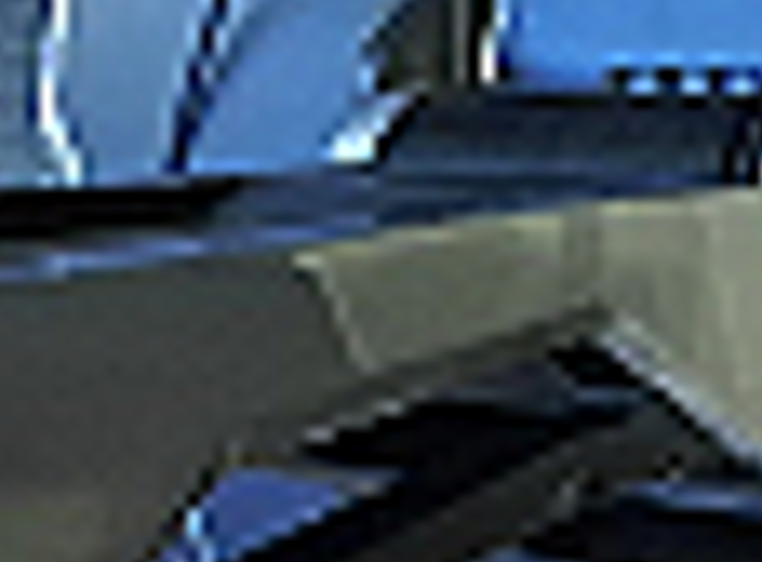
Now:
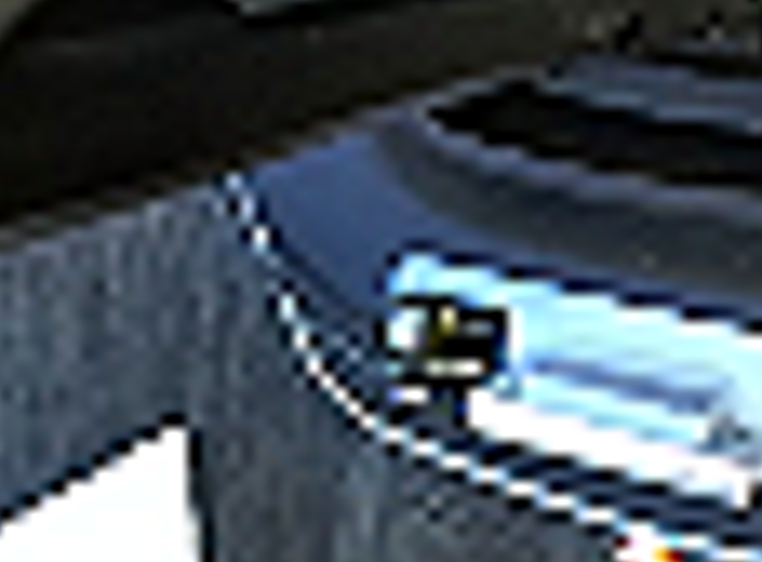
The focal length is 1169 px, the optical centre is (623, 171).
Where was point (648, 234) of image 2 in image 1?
out of view
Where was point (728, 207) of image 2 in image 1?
out of view
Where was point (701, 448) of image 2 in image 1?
out of view
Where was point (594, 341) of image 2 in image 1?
out of view
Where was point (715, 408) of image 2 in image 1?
out of view
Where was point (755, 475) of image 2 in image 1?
out of view
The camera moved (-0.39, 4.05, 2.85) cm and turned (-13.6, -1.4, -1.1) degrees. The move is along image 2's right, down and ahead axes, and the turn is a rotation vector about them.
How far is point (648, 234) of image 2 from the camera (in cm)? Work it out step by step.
Same point in image 1: out of view, so can't triangulate
Depth by eye ≈ 44.0 cm
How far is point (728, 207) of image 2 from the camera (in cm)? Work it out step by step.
Same point in image 1: out of view, so can't triangulate
Depth by eye ≈ 40.6 cm
